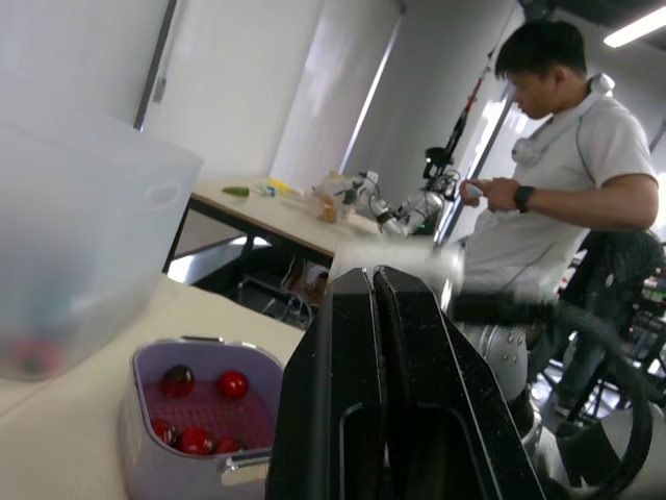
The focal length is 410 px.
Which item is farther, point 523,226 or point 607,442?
point 523,226

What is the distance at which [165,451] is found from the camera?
10.70 inches

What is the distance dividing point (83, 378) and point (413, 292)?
1.442 ft

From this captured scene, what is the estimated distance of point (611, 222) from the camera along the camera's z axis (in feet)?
2.88

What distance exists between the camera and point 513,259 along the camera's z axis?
1.05 metres

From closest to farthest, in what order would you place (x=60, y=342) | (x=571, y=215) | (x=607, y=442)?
(x=607, y=442)
(x=60, y=342)
(x=571, y=215)

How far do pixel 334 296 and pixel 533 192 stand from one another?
967 mm

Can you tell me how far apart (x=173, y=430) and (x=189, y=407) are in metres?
0.06

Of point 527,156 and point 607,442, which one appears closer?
point 607,442

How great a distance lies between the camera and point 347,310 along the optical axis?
7.0 cm

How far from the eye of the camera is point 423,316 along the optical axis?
0.07 metres

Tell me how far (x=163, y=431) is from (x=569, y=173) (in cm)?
101.9

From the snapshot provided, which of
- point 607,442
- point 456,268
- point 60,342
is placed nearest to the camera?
point 456,268

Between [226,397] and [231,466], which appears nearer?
[231,466]

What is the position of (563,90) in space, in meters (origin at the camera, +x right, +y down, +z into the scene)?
(0.559, -0.389, 0.982)

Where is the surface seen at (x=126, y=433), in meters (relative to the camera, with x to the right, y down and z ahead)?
(-0.162, 0.143, 0.320)

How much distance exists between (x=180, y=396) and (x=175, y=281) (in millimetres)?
344

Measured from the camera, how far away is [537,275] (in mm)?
1046

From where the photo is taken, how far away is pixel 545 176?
1005 mm

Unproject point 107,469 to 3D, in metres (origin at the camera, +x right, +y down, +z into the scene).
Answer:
(-0.180, 0.175, 0.326)

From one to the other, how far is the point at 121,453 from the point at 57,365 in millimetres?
118

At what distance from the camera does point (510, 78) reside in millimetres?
1012

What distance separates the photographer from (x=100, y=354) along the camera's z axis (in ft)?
1.46
